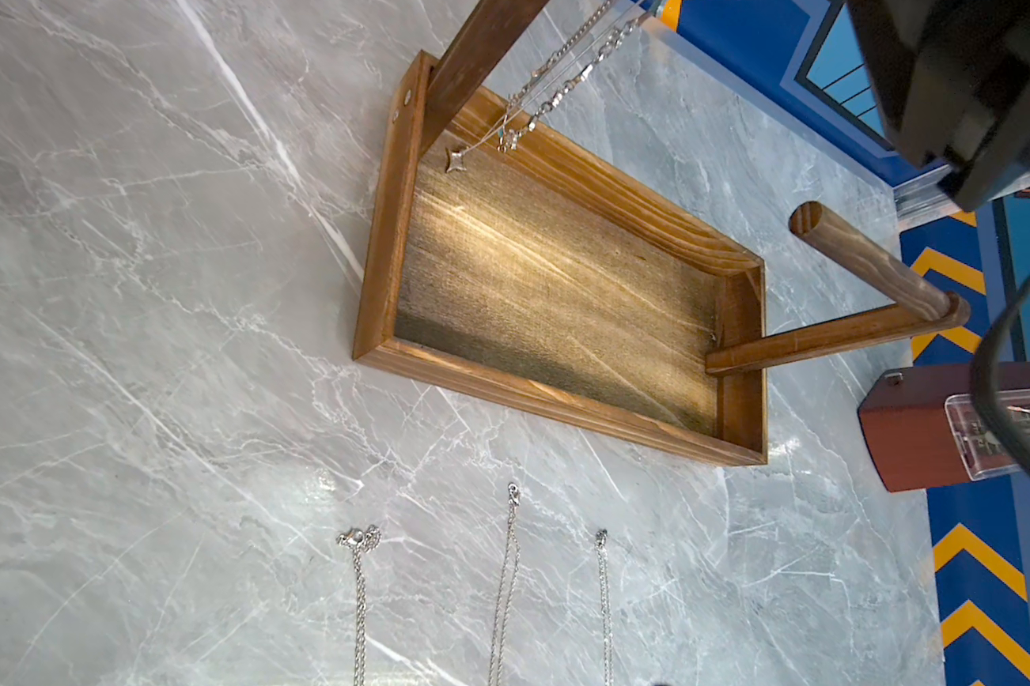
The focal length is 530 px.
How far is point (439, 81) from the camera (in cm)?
25.4
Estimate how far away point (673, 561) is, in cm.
37.0
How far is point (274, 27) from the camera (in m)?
0.27
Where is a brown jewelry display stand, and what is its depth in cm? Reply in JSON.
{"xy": [556, 297], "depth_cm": 34.2}
